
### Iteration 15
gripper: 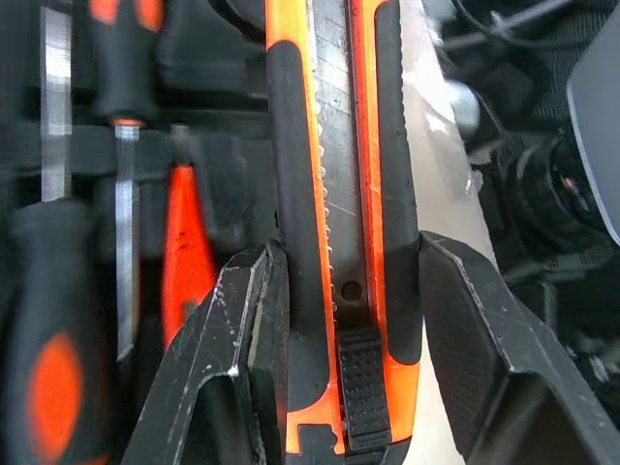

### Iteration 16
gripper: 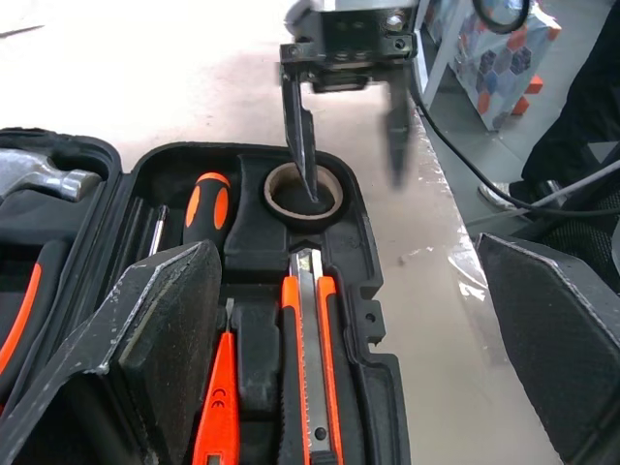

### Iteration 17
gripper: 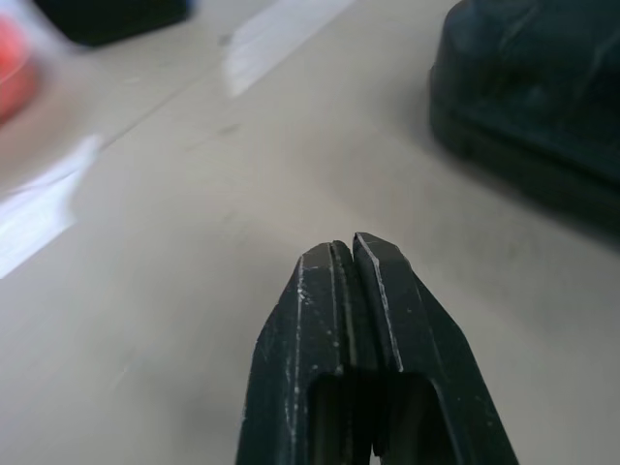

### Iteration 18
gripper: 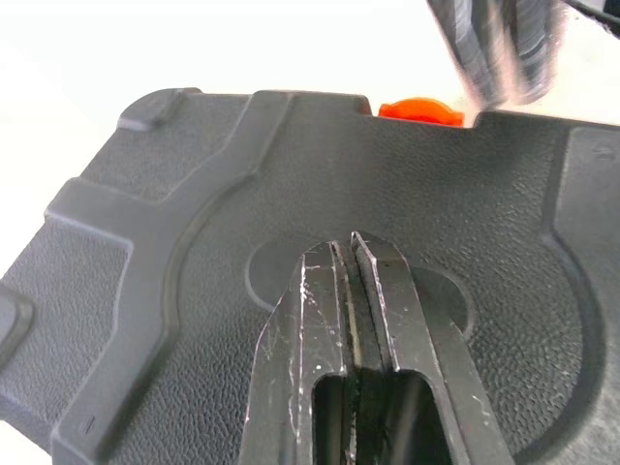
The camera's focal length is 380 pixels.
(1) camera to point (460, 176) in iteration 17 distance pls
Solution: 6.2 inches
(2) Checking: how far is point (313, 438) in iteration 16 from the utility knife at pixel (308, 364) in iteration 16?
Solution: 1.2 inches
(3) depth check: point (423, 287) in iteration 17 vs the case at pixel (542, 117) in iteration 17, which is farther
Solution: the case at pixel (542, 117) in iteration 17
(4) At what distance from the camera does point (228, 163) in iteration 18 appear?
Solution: 5.6 inches
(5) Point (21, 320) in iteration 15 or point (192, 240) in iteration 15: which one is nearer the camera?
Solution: point (21, 320) in iteration 15
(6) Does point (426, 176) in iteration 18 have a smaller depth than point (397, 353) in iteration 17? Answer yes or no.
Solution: no
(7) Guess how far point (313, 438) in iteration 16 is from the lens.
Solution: 6.2 inches
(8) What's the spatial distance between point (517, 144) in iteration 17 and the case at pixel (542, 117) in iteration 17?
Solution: 0.5 inches
